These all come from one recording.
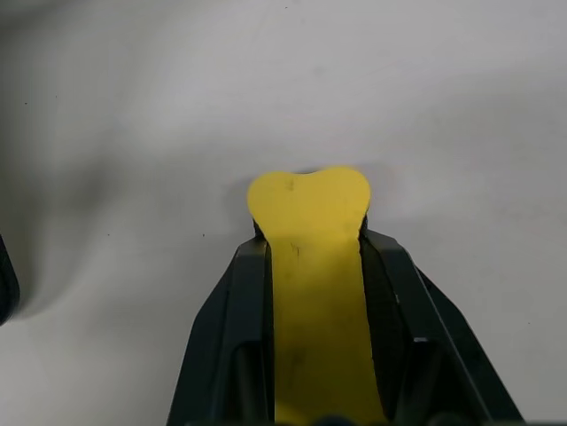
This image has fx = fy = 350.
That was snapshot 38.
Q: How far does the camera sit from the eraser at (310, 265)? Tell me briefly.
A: Seen from the camera, the eraser at (310, 265) lies at a depth of 3.5 inches.
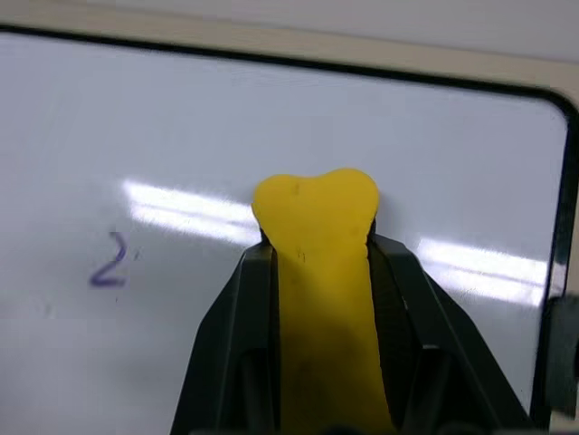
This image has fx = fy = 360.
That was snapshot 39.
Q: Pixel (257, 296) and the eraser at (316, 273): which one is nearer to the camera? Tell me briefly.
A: Of the eraser at (316, 273) and pixel (257, 296), the one nearer the lens is pixel (257, 296).
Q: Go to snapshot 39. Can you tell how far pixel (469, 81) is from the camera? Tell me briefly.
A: Pixel (469, 81) has a depth from the camera of 4.7 inches.
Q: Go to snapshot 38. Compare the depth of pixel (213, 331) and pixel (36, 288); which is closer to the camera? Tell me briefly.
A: In the depth comparison of pixel (213, 331) and pixel (36, 288), the closer one is pixel (213, 331).
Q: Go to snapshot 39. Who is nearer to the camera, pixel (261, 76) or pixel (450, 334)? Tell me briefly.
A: Comparing how far pixel (261, 76) and pixel (450, 334) are from the camera, the nearer is pixel (450, 334).
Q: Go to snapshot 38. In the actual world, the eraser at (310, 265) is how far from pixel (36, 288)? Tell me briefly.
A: The estimated distance from pixel (36, 288) to the eraser at (310, 265) is 3.4 inches.
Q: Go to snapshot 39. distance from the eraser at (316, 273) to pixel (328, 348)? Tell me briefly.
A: The actual distance between the eraser at (316, 273) and pixel (328, 348) is close to 0.7 inches.
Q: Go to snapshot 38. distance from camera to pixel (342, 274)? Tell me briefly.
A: Along the camera's viewing axis, pixel (342, 274) is 3.5 inches out.
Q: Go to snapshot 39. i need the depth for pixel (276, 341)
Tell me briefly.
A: From where the picture was taken, pixel (276, 341) is about 2.9 inches away.
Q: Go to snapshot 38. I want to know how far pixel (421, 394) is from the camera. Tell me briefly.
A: The estimated depth of pixel (421, 394) from the camera is 2.5 inches.
